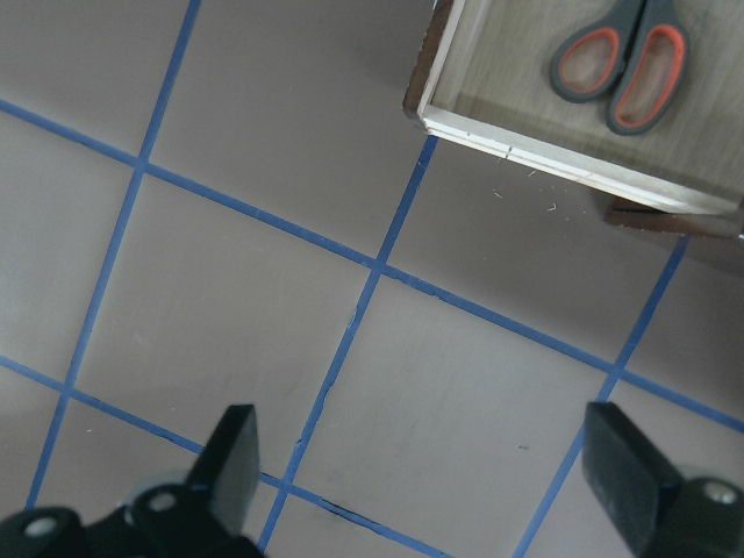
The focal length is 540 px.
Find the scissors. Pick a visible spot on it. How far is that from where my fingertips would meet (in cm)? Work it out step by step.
Where the fingertips would meet: at (421, 409), depth ≈ 15.9 cm
Scissors: at (636, 45), depth ≈ 31.8 cm
Forward = object depth − fingertip depth = 31.8 − 15.9 = 15.9 cm
Right of the fingertips ≈ 13.8 cm
Down from the fingertips ≈ -17.4 cm
Total distance = √(forward² + right² + down²) = √(15.9² + 13.8² + (-17.4)²) = 27.3 cm
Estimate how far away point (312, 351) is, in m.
0.51
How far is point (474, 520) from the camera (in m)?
0.53
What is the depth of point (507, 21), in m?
0.34
